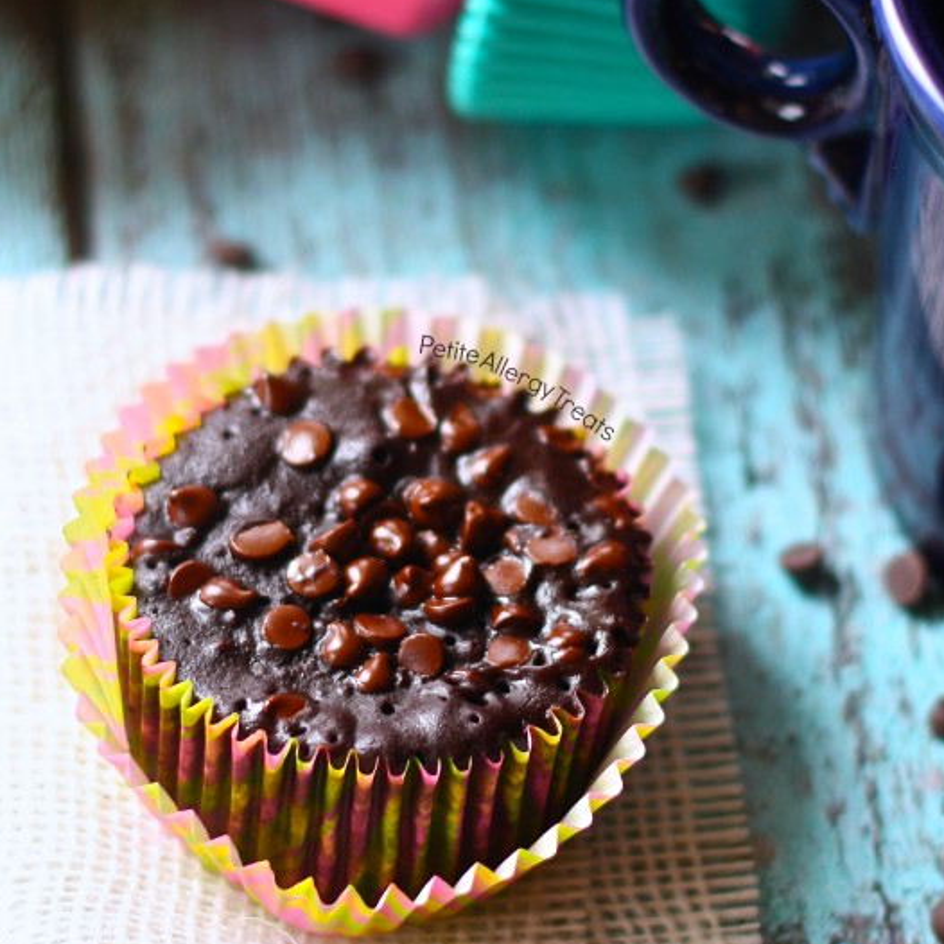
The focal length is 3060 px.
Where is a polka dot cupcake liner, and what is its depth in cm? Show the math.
Location: (347, 803)
Edge pixels: (67, 576), (621, 786)
Size in pixels = √((621 − 67)² + (786 − 576)²) = 592 px
Actual size ≈ 7.2 cm
Distance = focal length × actual size / size in pixels = 3060 × 7.2 / 592 = 37.2 cm
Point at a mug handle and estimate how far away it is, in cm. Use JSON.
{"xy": [742, 63], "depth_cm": 39.6}
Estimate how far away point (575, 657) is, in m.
0.37
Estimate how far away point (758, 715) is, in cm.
40.6
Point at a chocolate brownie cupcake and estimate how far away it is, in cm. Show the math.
Location: (388, 564)
Edge pixels: (133, 535), (646, 593)
Size in pixels = √((646 − 133)² + (593 − 535)²) = 516 px
Actual size ≈ 6.3 cm
Distance = focal length × actual size / size in pixels = 3060 × 6.3 / 516 = 37.4 cm
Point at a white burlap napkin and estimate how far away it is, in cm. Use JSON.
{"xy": [180, 943], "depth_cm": 37.2}
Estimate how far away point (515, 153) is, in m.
0.46
